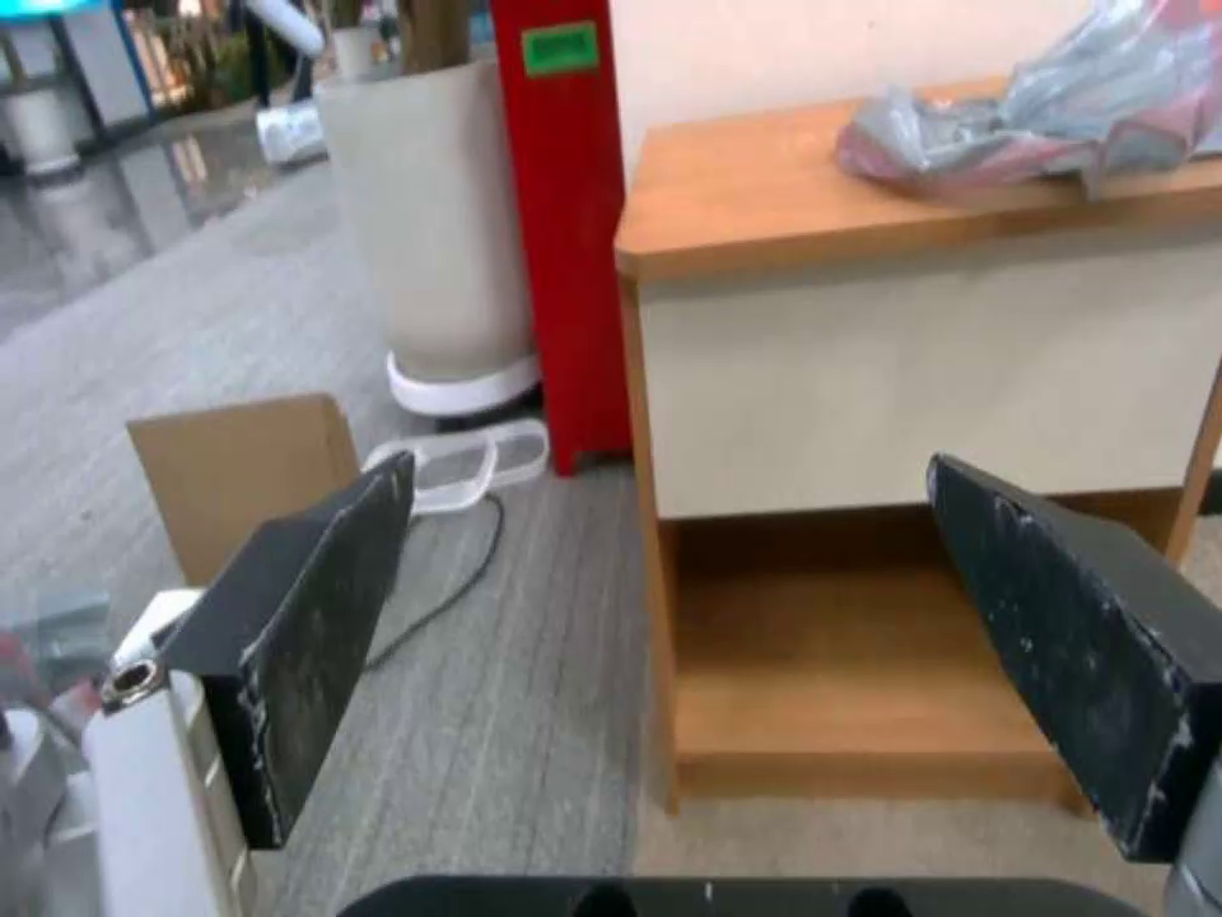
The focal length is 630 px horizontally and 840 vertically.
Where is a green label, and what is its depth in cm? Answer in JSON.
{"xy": [558, 49], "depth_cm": 80.8}
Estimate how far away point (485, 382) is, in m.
1.125
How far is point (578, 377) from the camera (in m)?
1.002
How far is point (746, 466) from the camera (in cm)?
45.0
